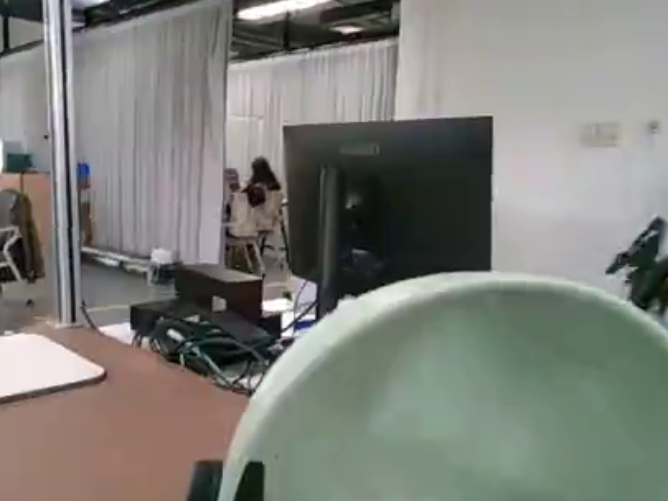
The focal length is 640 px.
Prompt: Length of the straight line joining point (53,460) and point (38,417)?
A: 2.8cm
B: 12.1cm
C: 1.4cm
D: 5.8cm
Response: B

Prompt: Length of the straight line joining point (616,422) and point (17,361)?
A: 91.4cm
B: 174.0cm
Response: A

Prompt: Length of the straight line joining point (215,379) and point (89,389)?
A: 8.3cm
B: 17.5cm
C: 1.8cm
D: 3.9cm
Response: B

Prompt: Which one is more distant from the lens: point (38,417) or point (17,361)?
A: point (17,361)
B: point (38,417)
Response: A

